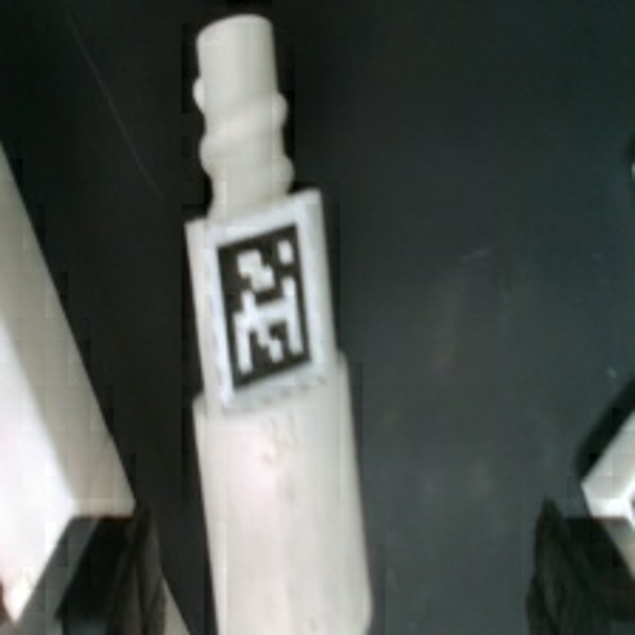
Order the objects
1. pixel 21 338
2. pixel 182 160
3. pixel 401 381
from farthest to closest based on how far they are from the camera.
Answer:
pixel 401 381 > pixel 182 160 > pixel 21 338

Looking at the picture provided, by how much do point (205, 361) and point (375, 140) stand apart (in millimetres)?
70

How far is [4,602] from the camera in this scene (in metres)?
0.111

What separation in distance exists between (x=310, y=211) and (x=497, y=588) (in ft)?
0.416

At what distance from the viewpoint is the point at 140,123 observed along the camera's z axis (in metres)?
0.131

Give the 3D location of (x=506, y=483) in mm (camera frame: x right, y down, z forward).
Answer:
(71, 37, 173)

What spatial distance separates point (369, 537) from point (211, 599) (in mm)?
57

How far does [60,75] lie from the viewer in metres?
0.125

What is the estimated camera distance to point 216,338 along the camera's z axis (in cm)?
10.6

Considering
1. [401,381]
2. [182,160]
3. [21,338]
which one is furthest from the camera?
[401,381]

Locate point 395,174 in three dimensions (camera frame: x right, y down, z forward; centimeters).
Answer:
(2.4, -2.6, 14.9)

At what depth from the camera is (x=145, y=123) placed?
0.430 ft

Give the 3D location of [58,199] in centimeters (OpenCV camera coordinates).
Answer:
(-7.6, -1.8, 12.9)

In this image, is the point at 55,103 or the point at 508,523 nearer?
the point at 55,103

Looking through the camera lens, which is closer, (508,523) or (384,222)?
(384,222)

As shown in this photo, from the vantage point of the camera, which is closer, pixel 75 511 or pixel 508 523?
pixel 75 511

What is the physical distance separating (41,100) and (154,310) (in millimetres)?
44

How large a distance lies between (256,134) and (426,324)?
0.248 ft

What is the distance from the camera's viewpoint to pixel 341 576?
0.373 ft

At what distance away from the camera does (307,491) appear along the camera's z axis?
110 millimetres

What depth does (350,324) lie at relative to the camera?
0.498ft

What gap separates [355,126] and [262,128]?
0.042m

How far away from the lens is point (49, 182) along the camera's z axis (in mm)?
128
